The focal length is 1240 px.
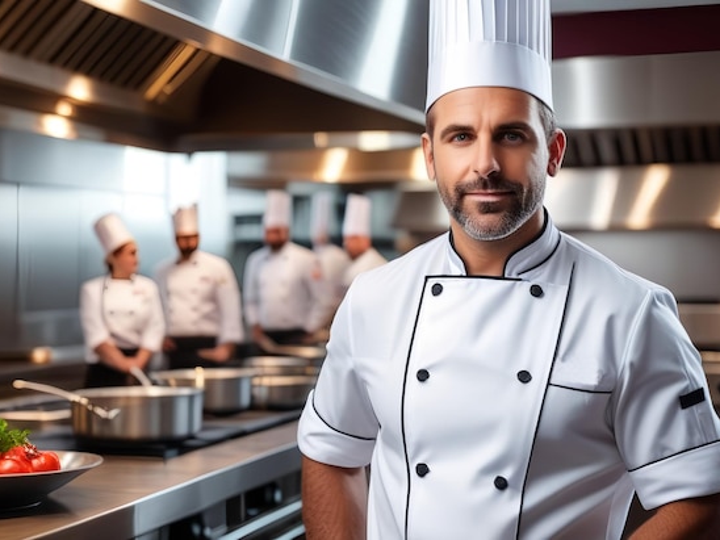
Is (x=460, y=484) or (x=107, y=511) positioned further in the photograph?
(x=107, y=511)

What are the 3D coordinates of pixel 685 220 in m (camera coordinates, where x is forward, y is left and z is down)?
(5.16, -1.35, -0.21)

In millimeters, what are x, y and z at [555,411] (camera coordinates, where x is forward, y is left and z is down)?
(1651, -259, 188)

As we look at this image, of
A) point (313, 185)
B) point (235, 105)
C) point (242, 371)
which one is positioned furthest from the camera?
point (313, 185)

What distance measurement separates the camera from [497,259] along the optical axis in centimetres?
176

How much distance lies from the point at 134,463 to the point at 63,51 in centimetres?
148

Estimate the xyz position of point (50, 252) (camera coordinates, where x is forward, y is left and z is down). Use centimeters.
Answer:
(450, 112, -6)

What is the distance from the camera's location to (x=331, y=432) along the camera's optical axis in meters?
1.86

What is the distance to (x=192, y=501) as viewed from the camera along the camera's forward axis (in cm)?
253

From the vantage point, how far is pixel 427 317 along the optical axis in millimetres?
1797

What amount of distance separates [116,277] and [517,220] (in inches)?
123

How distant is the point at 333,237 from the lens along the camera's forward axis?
21.5ft

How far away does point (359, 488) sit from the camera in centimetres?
191

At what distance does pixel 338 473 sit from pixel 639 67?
10.5ft

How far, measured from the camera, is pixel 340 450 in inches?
73.4

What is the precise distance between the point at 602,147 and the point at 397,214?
3.50ft

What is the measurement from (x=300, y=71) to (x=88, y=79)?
4.39 feet

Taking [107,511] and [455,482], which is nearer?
[455,482]

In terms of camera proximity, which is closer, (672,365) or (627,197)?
(672,365)

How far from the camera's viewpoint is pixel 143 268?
17.4ft

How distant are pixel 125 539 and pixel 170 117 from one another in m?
2.52

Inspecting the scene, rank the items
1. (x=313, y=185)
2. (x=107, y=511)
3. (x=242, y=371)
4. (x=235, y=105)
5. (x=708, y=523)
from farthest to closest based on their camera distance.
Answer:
(x=313, y=185) > (x=235, y=105) > (x=242, y=371) > (x=107, y=511) > (x=708, y=523)

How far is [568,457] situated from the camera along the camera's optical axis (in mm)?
1650
